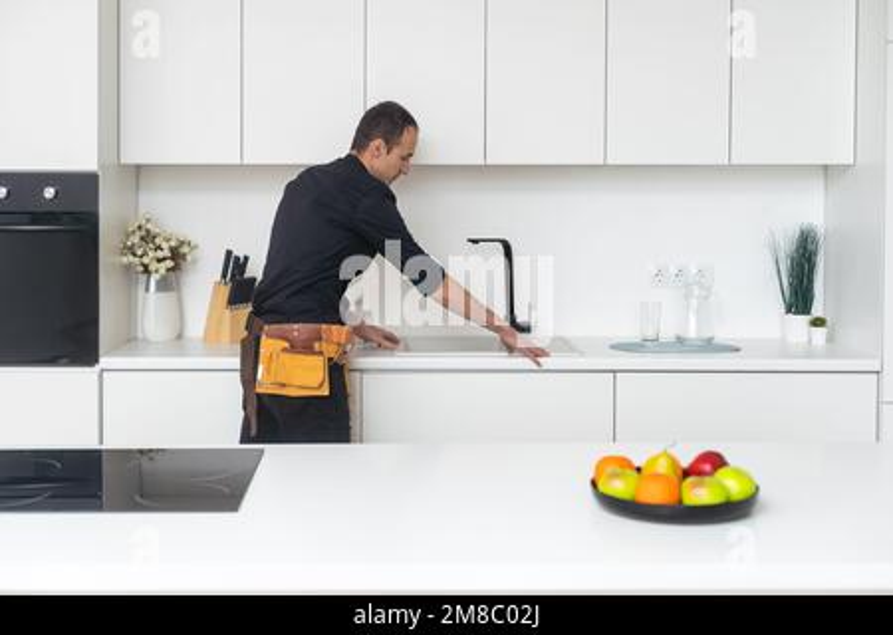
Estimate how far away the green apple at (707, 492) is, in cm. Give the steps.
Edge pixels: (680, 492), (727, 491)
Physical size ≈ 6.7 cm
Apparent size = √((727 - 680)² + (492 - 491)²) = 47 px
Focal length ≈ 1120 px
Distance = focal length × physical size / apparent size = 1120 × 6.7 / 47 = 159.7 cm
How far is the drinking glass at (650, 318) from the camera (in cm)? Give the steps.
Edge pixels: (650, 300), (650, 341)
Physical size ≈ 14.2 cm
Apparent size = 341 - 300 = 41 px
Distance = focal length × physical size / apparent size = 1120 × 14.2 / 41 = 387.9 cm
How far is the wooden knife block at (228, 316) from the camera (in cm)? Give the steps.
Edge pixels: (230, 283), (218, 345)
Physical size ≈ 21.4 cm
Apparent size = √((230 - 218)² + (345 - 283)²) = 63 px
Distance = focal length × physical size / apparent size = 1120 × 21.4 / 63 = 380.4 cm
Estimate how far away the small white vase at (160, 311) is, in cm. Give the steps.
Edge pixels: (158, 275), (161, 342)
Physical size ≈ 22.9 cm
Apparent size = √((161 - 158)² + (342 - 275)²) = 67 px
Distance = focal length × physical size / apparent size = 1120 × 22.9 / 67 = 382.8 cm
